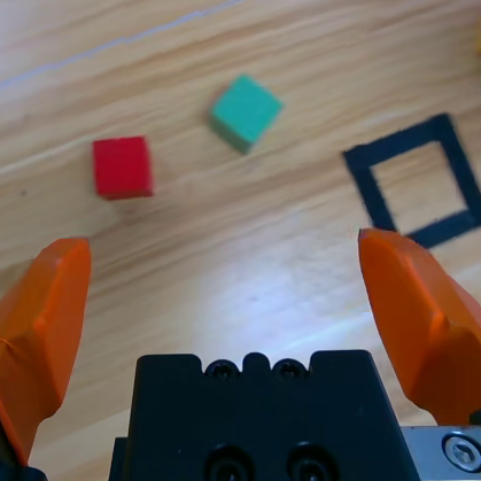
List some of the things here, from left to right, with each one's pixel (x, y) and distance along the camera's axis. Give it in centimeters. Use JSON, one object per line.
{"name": "red cube", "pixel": [122, 165], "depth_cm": 32.8}
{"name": "green cube", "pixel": [246, 109], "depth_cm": 33.6}

